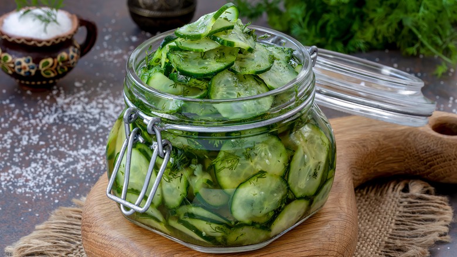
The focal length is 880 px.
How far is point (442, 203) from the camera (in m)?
0.599
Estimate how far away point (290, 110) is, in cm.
46.1
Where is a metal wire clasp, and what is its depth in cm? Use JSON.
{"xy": [127, 147], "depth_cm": 46.3}
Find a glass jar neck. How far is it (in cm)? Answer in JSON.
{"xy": [210, 107], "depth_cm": 44.1}
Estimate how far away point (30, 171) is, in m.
0.654
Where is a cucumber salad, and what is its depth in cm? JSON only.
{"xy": [228, 161], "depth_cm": 44.7}
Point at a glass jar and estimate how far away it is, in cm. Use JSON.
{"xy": [223, 157], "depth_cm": 44.8}
